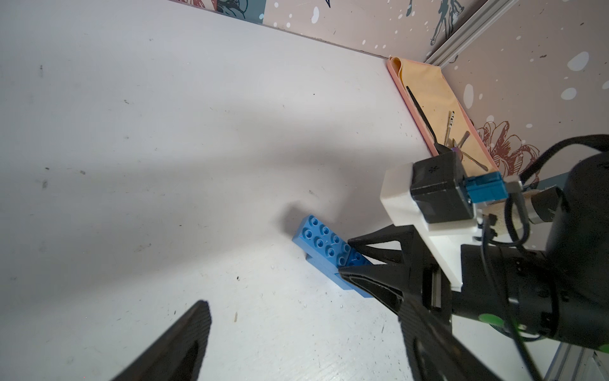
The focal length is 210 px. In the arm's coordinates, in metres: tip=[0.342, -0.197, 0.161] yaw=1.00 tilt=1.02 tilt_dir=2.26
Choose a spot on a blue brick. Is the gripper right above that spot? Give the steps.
Blue brick: at (330, 254)
Going straight down, the gripper lands at: (236, 306)
Error right in the picture ≈ 0.087 m
Error up in the picture ≈ 0.046 m
Picture right, in the arm's axes = (cos(yaw), sin(yaw)) = (cos(1.00), sin(1.00)) = (0.540, 0.841)
Picture up, in the arm's axes = (-sin(yaw), cos(yaw)) = (-0.841, 0.540)
Move = error right * picture right + error up * picture up = 0.087 * (0.540, 0.841) + 0.046 * (-0.841, 0.540) = (0.008, 0.098) m
New position = tip + move = (0.342, -0.197) + (0.008, 0.098) = (0.350, -0.099) m
Length of the move = sqrt(0.008^2 + 0.098^2) = 0.098 m
Lined up (within 0.02 m)? 0.098 >= 0.02, so no
